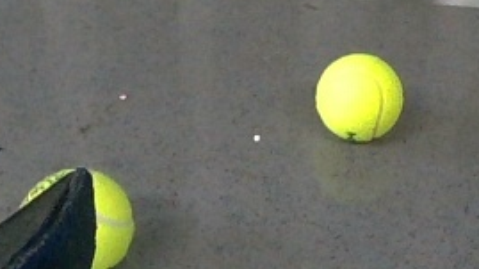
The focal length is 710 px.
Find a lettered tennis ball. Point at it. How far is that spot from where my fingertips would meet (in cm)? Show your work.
Where the fingertips would meet: pixel (376, 201), depth ~ 10.2 cm
Lettered tennis ball: pixel (360, 86), depth ~ 53.0 cm
Ahead = object depth - fingertip depth = 53.0 - 10.2 = 42.8 cm
Right of the fingertips ~ 2.6 cm
Down from the fingertips ~ 0.4 cm
Straight-line distance = sqrt(ahead**2 + right**2 + down**2) = sqrt(42.8**2 + 2.6**2 + 0.4**2) = 42.9 cm
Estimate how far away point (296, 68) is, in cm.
64.8
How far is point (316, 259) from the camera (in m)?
0.456
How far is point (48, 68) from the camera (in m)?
0.629
